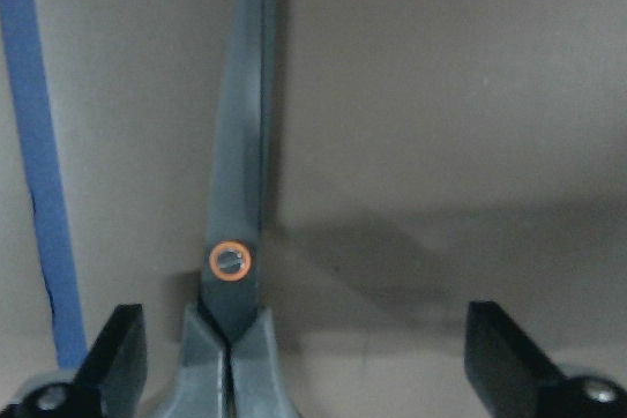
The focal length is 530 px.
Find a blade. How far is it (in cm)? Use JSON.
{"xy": [240, 144], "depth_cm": 13.8}
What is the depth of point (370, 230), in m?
0.142
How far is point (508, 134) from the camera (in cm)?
13.3
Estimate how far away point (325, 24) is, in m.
0.132
